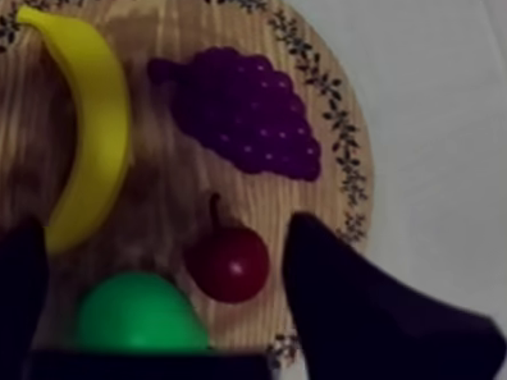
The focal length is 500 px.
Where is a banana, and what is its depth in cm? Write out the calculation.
Pixel: (77, 46)
Edges: (67, 16), (95, 231)
Size in pixels = sqrt((95 - 67)**2 + (231 - 16)**2) = 217 px
Real size ~ 12.7 cm
Depth = focal length * real size / size in pixels = 500 * 12.7 / 217 = 29.3 cm
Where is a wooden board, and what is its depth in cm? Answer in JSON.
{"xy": [169, 4], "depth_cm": 32.2}
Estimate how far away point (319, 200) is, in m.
0.328
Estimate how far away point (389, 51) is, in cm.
36.9
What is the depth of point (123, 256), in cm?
29.4
